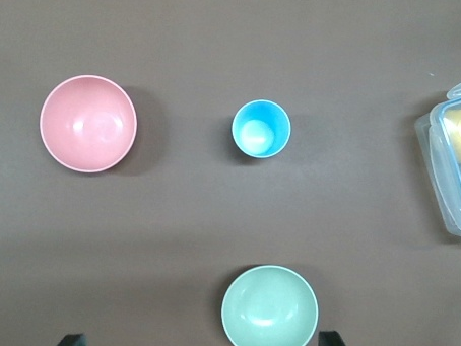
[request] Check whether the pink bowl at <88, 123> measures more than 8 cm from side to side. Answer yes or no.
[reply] yes
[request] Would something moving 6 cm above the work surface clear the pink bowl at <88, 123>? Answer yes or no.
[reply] yes
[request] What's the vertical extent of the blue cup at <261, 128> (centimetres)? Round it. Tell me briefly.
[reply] The blue cup at <261, 128> stands 5 cm high.
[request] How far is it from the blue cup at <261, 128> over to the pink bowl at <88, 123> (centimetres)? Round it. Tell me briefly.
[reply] distance from the blue cup at <261, 128> to the pink bowl at <88, 123> is roughly 26 cm
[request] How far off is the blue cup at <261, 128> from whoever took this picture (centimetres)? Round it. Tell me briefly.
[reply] From the viewpoint of this photo, the blue cup at <261, 128> is 59 cm away.
